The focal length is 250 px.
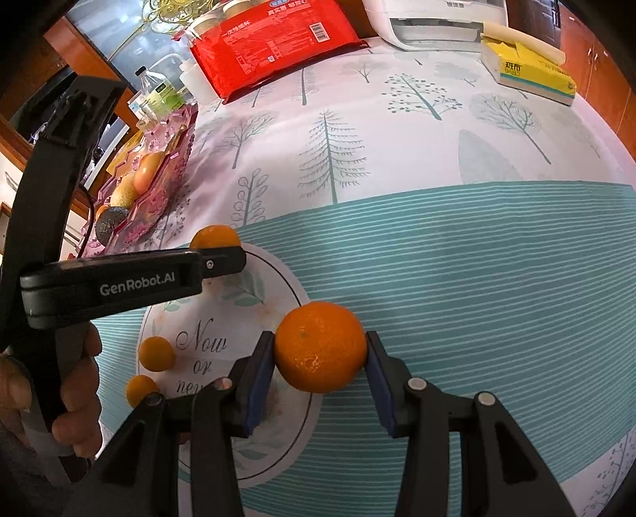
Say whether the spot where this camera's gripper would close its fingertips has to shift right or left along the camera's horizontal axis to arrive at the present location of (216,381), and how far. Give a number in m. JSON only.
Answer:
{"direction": "left", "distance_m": 0.039}

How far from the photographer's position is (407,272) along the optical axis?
0.141m

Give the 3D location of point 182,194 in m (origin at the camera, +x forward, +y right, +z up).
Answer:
(0.265, -0.175, 0.102)

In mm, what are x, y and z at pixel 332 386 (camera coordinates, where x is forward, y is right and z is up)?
(99, 6, -50)

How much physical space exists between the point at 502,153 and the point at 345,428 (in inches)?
9.51

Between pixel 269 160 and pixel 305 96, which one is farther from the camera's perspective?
pixel 305 96

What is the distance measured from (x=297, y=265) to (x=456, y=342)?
114 mm

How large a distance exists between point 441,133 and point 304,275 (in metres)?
0.177

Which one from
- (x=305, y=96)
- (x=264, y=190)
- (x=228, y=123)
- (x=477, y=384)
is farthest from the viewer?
(x=228, y=123)

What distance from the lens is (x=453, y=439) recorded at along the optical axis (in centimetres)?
9.5

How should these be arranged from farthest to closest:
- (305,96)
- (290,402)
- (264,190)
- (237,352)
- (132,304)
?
1. (305,96)
2. (264,190)
3. (237,352)
4. (290,402)
5. (132,304)

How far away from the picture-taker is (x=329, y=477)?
0.107 m

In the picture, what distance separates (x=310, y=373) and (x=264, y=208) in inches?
5.90

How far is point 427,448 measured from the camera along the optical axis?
0.047m

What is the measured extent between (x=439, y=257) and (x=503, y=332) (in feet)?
0.202

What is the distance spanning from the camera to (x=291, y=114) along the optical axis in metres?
0.255

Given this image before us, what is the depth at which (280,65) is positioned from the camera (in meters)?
0.304

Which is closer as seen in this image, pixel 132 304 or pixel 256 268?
pixel 132 304

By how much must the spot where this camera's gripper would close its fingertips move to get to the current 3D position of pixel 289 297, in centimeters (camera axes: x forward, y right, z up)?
(3.1, -2.1, 2.0)

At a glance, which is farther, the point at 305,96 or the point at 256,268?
the point at 305,96

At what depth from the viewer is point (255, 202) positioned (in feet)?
0.680

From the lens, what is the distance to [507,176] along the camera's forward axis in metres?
0.138

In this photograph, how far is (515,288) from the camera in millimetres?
112

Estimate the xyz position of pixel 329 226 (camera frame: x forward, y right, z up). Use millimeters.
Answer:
(171, 8, 34)

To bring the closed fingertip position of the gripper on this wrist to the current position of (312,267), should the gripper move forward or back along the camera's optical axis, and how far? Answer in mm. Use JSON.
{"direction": "forward", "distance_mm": 34}

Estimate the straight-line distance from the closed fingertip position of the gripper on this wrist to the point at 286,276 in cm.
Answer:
5.6

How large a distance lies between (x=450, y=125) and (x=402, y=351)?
0.204m
